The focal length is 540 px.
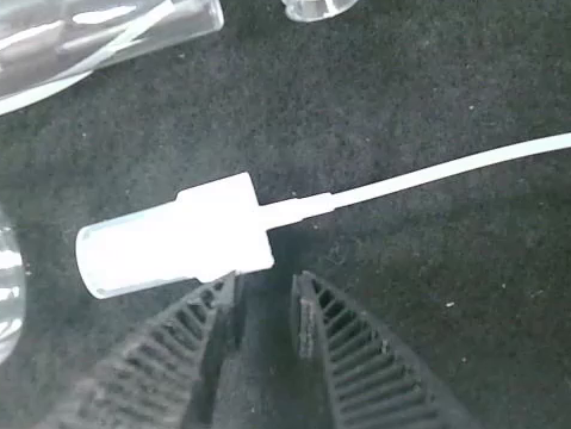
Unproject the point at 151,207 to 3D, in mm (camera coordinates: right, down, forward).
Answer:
(-35, -2, 140)

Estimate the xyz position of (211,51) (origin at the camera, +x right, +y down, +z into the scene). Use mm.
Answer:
(-20, -43, 143)

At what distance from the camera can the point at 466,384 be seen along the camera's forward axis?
0.456 feet

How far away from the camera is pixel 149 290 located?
0.458 feet

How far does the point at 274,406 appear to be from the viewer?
13.8 cm

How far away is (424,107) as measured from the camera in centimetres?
14.1

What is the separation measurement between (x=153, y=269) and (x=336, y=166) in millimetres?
53

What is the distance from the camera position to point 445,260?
140mm

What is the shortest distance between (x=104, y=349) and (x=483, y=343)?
9.7 cm

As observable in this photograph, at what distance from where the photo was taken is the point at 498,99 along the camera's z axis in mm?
141

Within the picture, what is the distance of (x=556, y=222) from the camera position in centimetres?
14.0

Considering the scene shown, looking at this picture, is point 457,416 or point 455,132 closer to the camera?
point 457,416

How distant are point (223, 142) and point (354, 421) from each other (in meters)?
0.080

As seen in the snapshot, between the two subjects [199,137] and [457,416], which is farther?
[199,137]

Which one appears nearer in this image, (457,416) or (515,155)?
(457,416)

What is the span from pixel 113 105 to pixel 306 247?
0.207ft

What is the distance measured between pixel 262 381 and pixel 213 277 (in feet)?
0.105

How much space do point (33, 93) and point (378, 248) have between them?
0.324ft

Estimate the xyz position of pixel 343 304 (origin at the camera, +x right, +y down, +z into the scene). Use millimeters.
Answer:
(13, 20, 117)

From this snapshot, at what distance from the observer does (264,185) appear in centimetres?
14.1

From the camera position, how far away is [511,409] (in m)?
0.139
